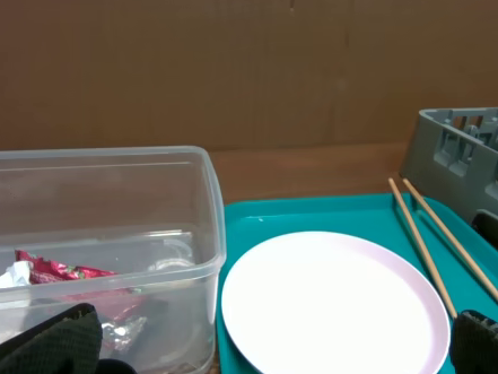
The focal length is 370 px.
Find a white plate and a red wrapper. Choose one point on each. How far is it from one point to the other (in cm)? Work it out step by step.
White plate: pixel (338, 324), depth: about 30.6 cm
Red wrapper: pixel (49, 271), depth: about 27.7 cm
Difference across the image: about 23.0 cm
Depth difference = 30.6 - 27.7 = 2.9 cm
Total distance = sqrt(difference across the image^2 + depth difference^2) = sqrt(23.0^2 + 2.9^2) = 23.2 cm
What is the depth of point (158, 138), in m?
0.586
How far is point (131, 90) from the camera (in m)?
0.541
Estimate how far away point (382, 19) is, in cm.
58.7
